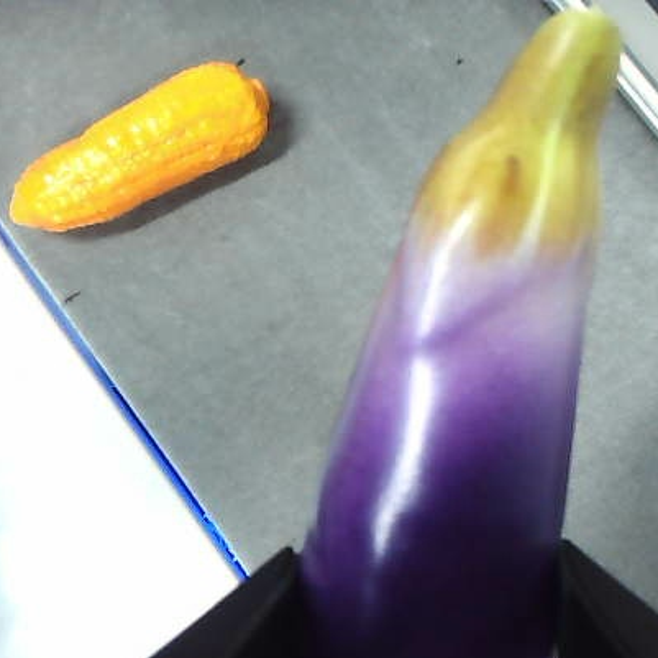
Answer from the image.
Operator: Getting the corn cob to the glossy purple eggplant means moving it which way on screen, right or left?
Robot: right
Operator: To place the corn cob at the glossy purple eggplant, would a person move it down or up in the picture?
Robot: down
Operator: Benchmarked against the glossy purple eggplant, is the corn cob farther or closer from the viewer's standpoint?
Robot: farther
